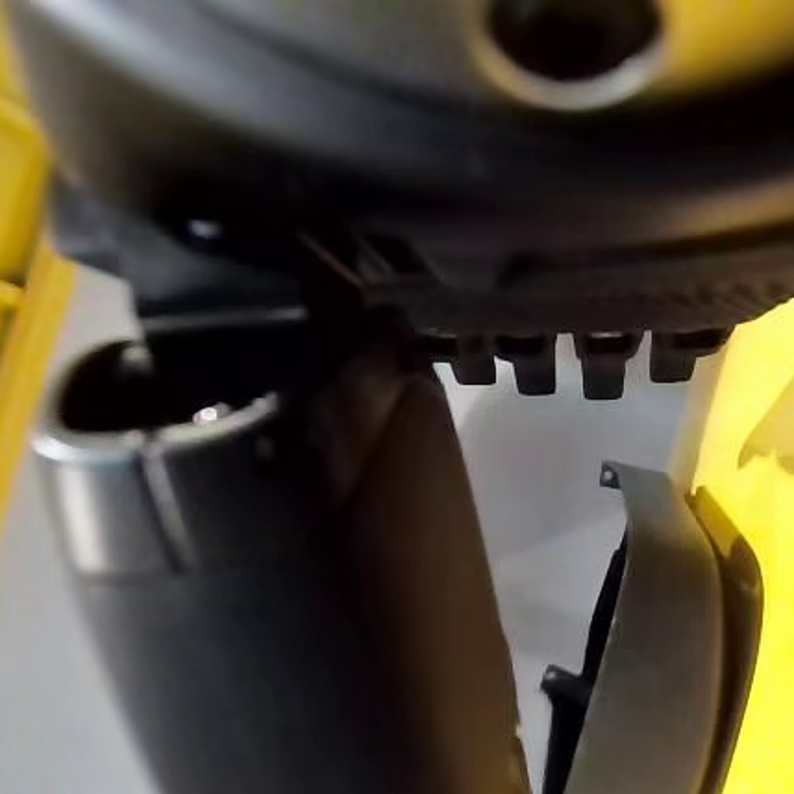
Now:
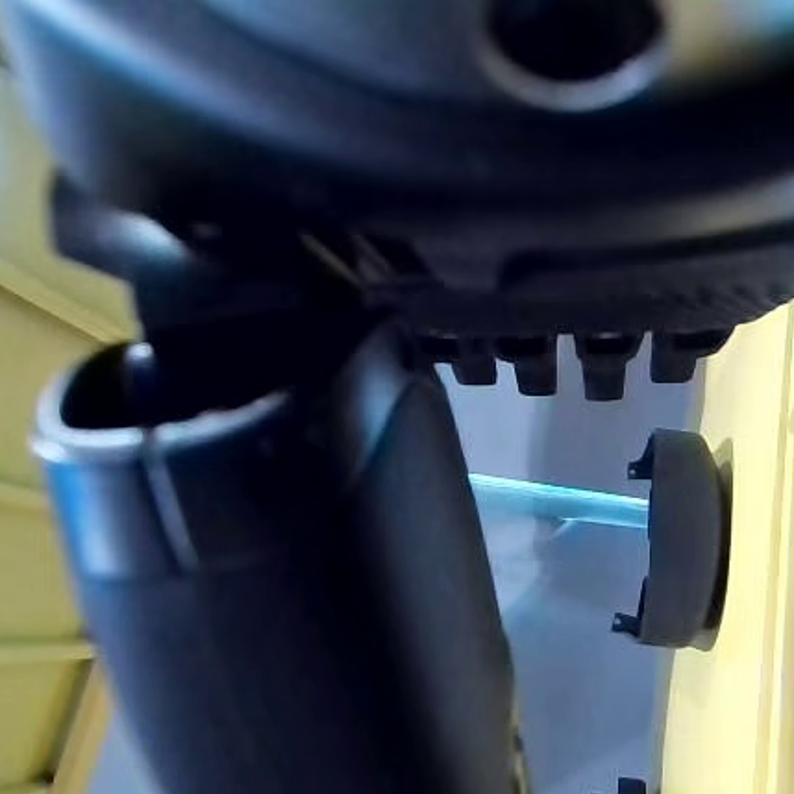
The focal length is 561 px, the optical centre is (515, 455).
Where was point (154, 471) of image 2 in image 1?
on the gripper
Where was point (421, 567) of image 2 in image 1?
on the gripper
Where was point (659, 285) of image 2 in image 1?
on the gripper
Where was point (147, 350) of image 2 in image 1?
on the gripper
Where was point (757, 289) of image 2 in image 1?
on the gripper
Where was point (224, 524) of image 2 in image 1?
on the gripper
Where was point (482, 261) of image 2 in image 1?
on the gripper
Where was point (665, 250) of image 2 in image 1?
on the gripper
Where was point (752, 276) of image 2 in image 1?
on the gripper
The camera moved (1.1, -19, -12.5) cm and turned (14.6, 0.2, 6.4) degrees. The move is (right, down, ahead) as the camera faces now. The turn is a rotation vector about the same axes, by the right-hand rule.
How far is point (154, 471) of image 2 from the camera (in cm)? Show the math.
In image 1: it moves with the camera, so can't triangulate
Depth ≈ 5.0 cm
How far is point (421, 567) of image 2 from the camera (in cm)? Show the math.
In image 1: it moves with the camera, so can't triangulate
Depth ≈ 6.3 cm
